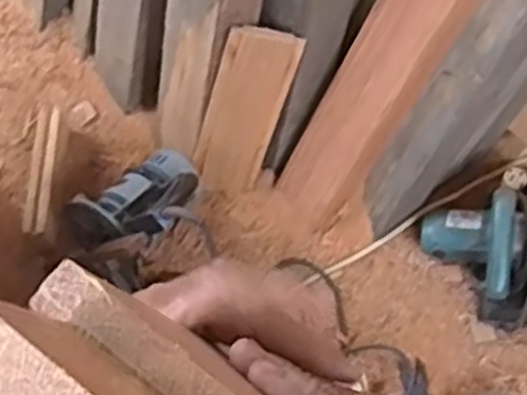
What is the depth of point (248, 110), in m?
1.294
